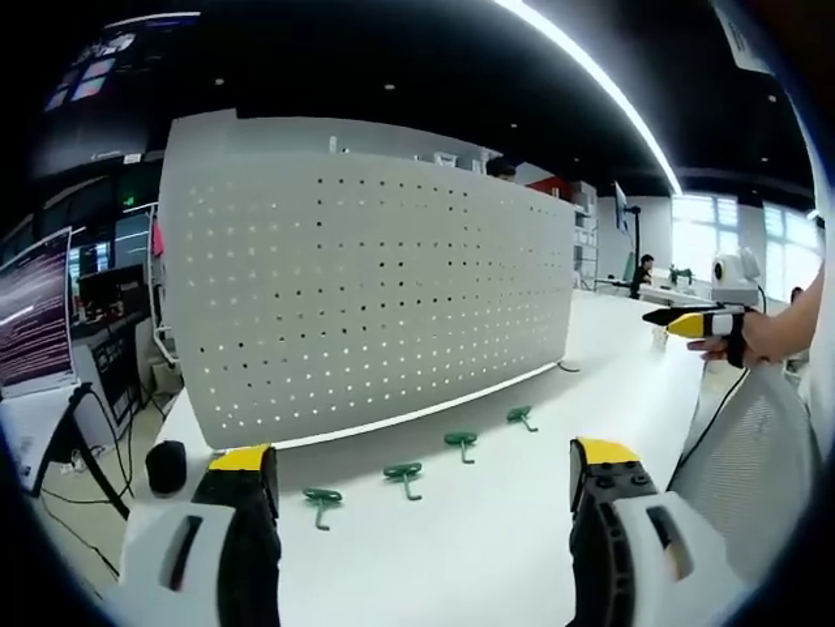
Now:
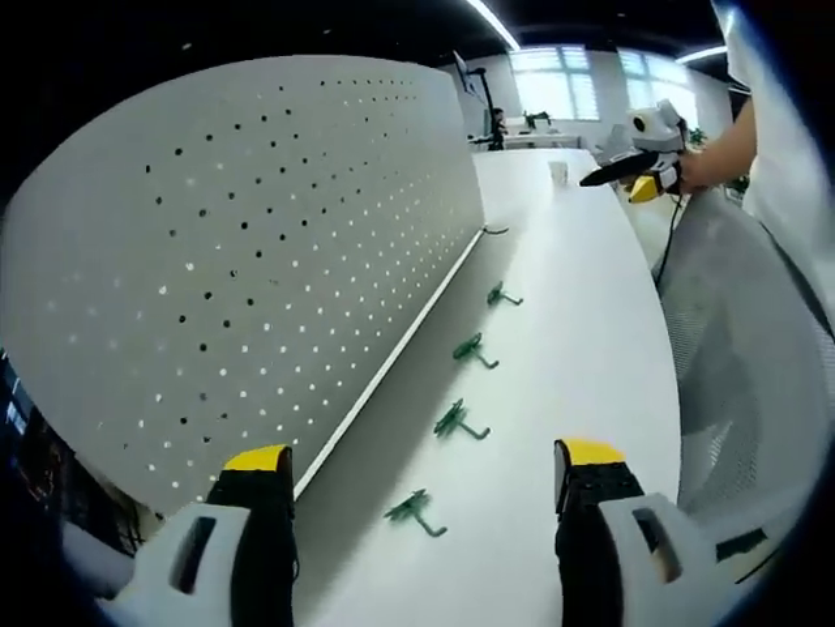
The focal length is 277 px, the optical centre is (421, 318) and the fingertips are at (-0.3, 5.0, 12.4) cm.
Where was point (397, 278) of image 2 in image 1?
[456, 358]
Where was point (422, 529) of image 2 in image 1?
[315, 519]
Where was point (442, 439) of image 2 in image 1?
[387, 482]
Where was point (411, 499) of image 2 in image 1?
[330, 498]
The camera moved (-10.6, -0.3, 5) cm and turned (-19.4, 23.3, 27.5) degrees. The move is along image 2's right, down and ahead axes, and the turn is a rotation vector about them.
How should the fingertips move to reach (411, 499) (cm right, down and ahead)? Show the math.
In image 1: (330, 498)
Lens distortion: large, but it has little effect on this depth
Corrected for the turn = (330, 498) rotated by (19.4, -23.3, -27.5) degrees = (294, 450)
Parallax in x = 294 - 411 = -117 px
Pixels from centre = 294 - 421 = -127 px
Depth = (focal length * move right - pixels from centre * move ahead) / parallax = (277 * (-10.6) - (-127) * 5) / (-117) = (-2936.2 - (-635)) / (-117) = -2301.2 / (-117) = 19.7 cm
Right of the camera ≈ -0.8 cm
Down from the camera ≈ 15.2 cm
From the fingertips = (right, down, depth) - fingertips = (-0.8, 15.2, 19.7) - (-0.3, 5.0, 12.4) = (-0.5, 10.2, 7.3) cm
Would closing now pinch that exact spot? no
